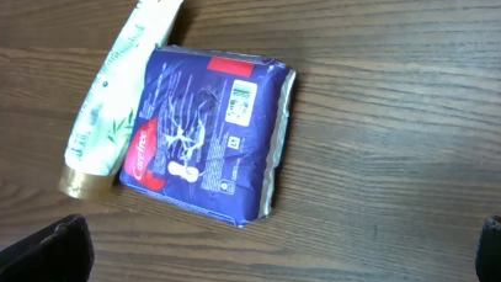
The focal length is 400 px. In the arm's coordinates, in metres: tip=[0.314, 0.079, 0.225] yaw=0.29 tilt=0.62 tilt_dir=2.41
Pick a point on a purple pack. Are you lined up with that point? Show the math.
Purple pack: at (204, 149)
Where the gripper would land if it went straight down: (387, 160)
Offset right in the image ~ -0.131 m
Offset up in the image ~ 0.008 m
Image right, in the arm's axes = (cos(yaw), sin(yaw)) = (cos(0.29), sin(0.29)) = (0.958, 0.286)
Image up, in the arm's axes = (-sin(yaw), cos(yaw)) = (-0.286, 0.958)
Move = offset right * image right + offset up * image up = -0.131 * (0.958, 0.286) + 0.008 * (-0.286, 0.958) = (-0.128, -0.030) m
Target = tip + move = (0.314, 0.079) + (-0.128, -0.030) = (0.186, 0.049) m
Length of the move = sqrt((-0.128)**2 + (-0.030)**2) = 0.131 m
Lined up (within 0.02 m)? 0.131 >= 0.02, so no
